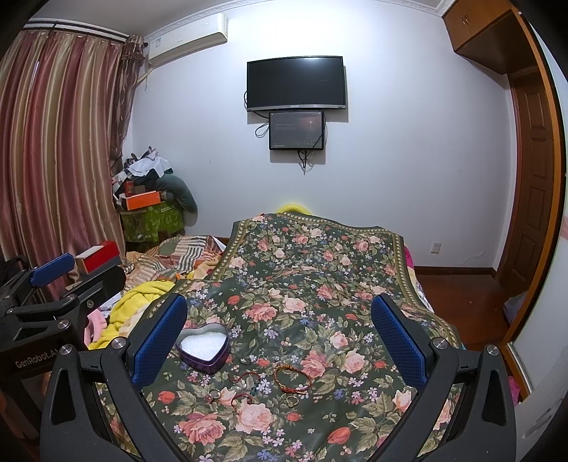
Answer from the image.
Say which is more distant from the camera: the spot at pixel (424,86) or the spot at pixel (459,244).
The spot at pixel (459,244)
In this picture, how far from the camera is the spot at pixel (268,142)?
158 centimeters
Which of the spot at pixel (153,372) and the spot at pixel (391,168) is at the greater distance from the camera?
The spot at pixel (391,168)
camera distance: the spot at pixel (178,248) less than the spot at pixel (336,204)? Reply YES or NO.
YES
Next, the distance between the spot at pixel (391,168) and the spot at pixel (178,248).
156 centimeters
